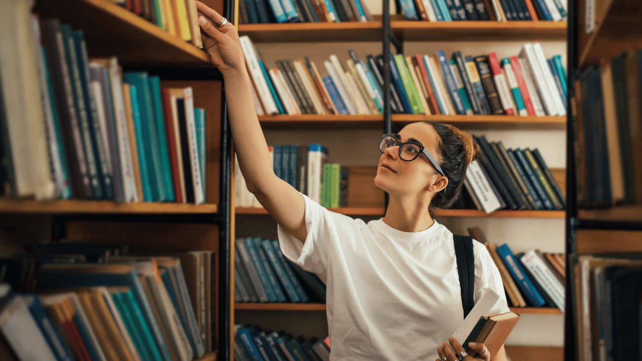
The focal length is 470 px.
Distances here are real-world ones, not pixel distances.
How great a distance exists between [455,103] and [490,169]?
1.13 feet

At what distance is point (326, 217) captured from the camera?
1303 millimetres

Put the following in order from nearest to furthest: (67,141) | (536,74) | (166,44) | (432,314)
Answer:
(67,141)
(166,44)
(432,314)
(536,74)

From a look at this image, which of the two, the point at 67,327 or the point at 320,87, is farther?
the point at 320,87

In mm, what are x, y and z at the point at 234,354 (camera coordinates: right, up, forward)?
(-393, -795, 2129)

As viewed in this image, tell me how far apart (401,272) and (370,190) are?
984mm

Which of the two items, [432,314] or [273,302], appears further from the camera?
[273,302]

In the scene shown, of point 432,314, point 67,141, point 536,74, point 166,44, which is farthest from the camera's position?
point 536,74

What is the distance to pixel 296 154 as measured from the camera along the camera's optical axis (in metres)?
2.21

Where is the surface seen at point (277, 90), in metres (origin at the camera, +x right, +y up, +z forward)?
(-0.20, 0.42, 2.18)

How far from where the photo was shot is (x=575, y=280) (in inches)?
34.5

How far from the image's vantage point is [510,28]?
2.19 m

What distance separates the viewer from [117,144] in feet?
2.52

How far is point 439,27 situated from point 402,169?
103 centimetres

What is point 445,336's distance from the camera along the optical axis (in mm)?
1297

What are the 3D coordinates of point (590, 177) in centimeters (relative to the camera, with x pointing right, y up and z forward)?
(50, 1, 86)

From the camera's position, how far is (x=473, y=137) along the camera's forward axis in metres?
2.04

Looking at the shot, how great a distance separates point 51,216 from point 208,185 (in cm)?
39

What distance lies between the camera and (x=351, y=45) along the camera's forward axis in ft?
8.14

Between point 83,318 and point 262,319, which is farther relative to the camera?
point 262,319

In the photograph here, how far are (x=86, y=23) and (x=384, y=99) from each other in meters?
1.52

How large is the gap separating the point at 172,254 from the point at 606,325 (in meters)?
0.85

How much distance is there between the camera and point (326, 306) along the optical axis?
4.58 feet
